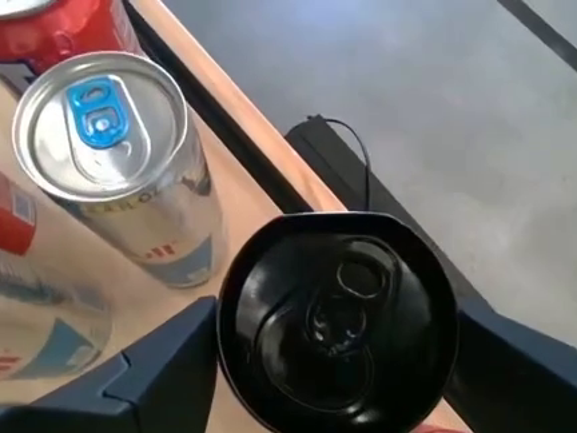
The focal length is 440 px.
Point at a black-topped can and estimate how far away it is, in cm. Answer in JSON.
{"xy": [337, 329], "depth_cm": 9.5}
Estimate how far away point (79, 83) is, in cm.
13.3
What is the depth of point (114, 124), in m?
0.131
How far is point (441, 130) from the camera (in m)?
1.296
